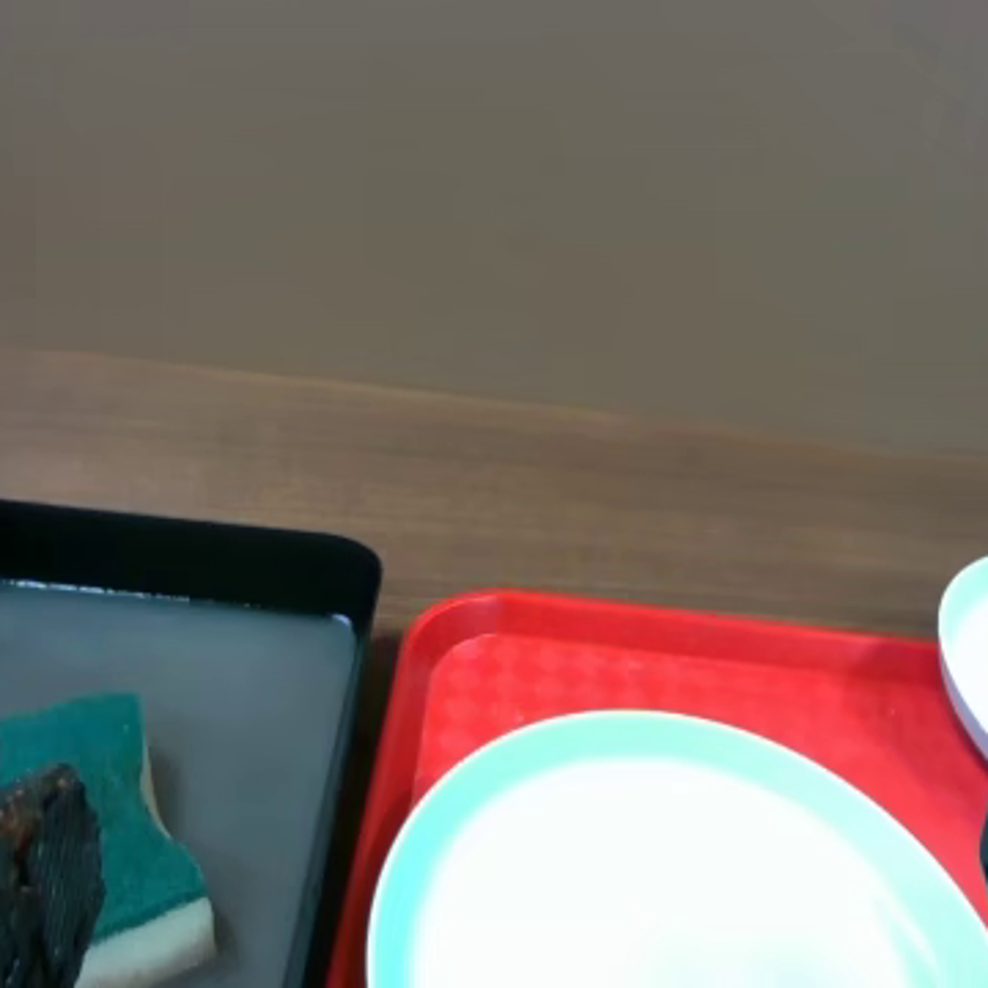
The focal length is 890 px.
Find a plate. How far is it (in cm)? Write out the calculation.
Position in the image: (635, 852)
Endpoints: (393, 849), (923, 849)
Apparent size = 923 - 393 = 530 px
Real size ~ 17.2 cm
Distance = focal length * real size / apparent size = 890 * 17.2 / 530 = 28.9 cm
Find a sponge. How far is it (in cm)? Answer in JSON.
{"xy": [152, 942], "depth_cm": 22.3}
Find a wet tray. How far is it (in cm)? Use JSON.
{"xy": [12, 607], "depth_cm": 34.9}
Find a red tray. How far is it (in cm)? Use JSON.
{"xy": [520, 660], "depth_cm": 37.2}
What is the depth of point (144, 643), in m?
0.344
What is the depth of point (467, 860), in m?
0.281
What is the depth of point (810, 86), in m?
0.529
